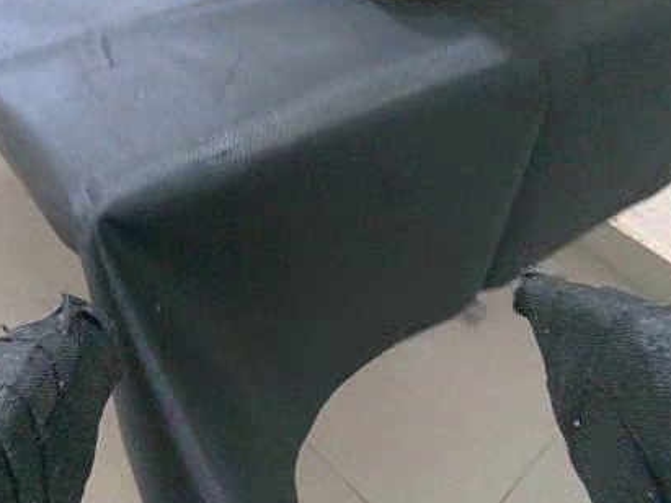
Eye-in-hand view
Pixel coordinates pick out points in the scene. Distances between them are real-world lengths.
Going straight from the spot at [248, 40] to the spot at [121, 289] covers 110 mm.
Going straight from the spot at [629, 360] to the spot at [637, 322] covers 5 mm.
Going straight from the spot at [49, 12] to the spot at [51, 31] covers 14 mm.
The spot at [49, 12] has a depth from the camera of 242 mm.
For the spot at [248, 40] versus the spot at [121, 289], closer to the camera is the spot at [121, 289].
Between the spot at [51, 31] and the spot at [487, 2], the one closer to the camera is the spot at [51, 31].
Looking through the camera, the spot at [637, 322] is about 84 mm away.
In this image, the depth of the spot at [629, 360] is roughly 81 mm.
